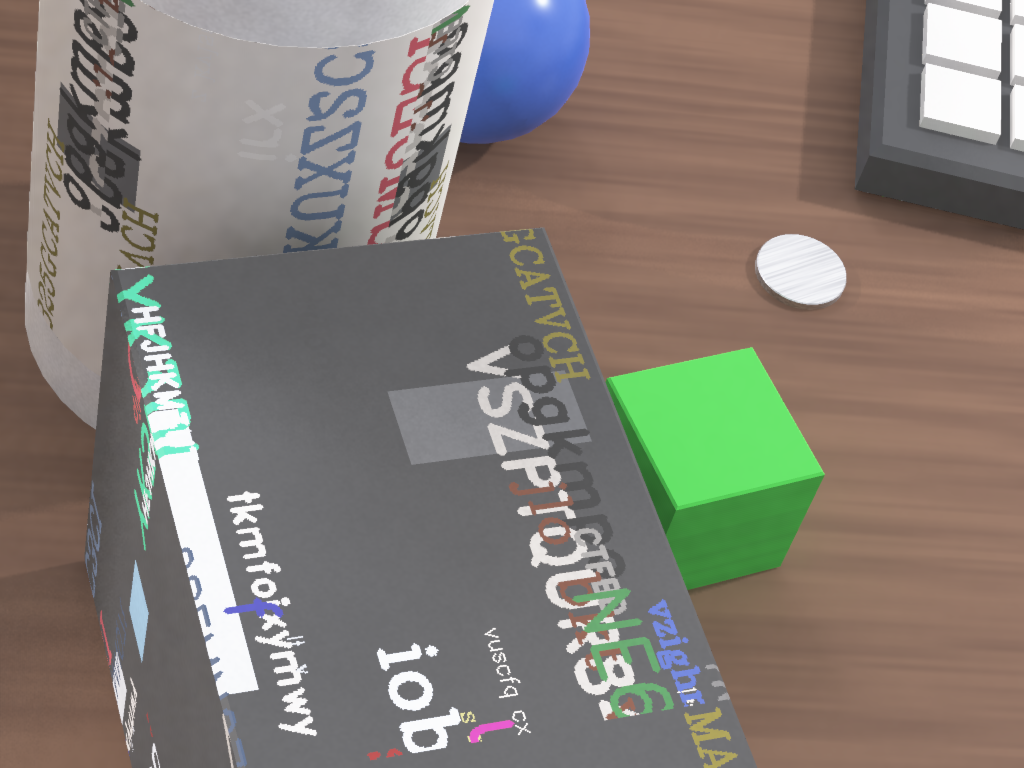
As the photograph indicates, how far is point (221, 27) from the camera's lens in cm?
33.9

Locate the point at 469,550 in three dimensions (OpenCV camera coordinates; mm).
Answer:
(-6, 23, 326)

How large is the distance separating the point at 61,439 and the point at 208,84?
3.67 inches

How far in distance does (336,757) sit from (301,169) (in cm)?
9.9

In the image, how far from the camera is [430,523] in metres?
0.327

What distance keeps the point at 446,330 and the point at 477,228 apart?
119mm

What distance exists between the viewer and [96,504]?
0.383 meters

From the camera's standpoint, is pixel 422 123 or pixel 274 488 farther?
pixel 422 123

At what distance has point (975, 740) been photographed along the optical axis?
414mm

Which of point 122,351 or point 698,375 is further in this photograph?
point 698,375

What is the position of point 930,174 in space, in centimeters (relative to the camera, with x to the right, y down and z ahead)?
(8.4, -4.2, 48.4)

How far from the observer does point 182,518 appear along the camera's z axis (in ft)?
1.051

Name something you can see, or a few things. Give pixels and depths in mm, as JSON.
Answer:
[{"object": "cube", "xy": [718, 462], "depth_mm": 404}]

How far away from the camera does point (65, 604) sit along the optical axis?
1.300 ft

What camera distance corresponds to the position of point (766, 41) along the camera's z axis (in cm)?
51.6

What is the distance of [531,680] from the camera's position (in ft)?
1.033

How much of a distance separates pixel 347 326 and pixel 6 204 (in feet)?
0.412

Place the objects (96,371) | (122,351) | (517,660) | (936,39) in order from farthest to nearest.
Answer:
1. (936,39)
2. (96,371)
3. (122,351)
4. (517,660)
